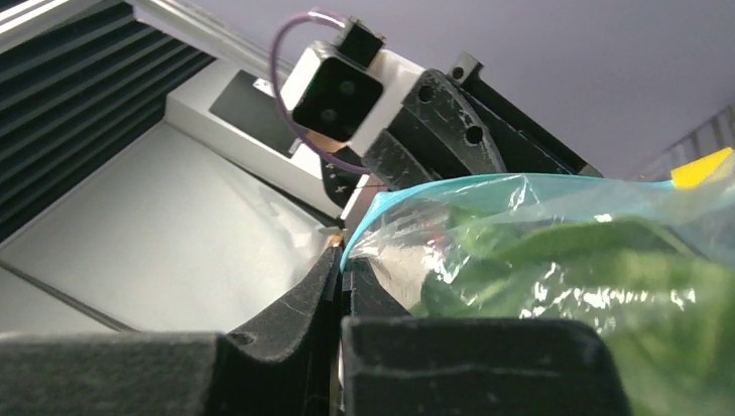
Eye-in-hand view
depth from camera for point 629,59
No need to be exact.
Its depth is about 56 cm.

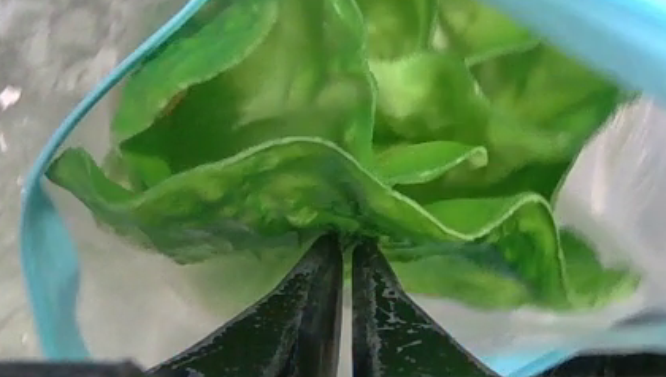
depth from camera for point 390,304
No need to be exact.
Its depth is about 10 cm.

